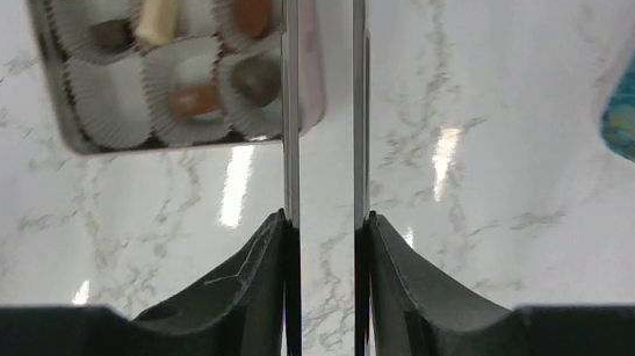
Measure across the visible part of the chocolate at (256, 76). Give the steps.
Actual size: about 3.3 cm
Endpoints: (256, 58), (256, 106)
Size in pixels = 106 - 58 = 48 px
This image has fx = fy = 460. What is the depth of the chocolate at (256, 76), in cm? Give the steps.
Distance from the camera = focal length * actual size / size in pixels = 460 * 3.3 / 48 = 31.6 cm
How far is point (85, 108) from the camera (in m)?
0.34
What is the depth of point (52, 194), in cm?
39.5
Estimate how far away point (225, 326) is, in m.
0.06
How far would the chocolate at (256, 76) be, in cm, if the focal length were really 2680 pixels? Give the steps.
Distance from the camera = focal length * actual size / size in pixels = 2680 * 3.3 / 48 = 184.2 cm
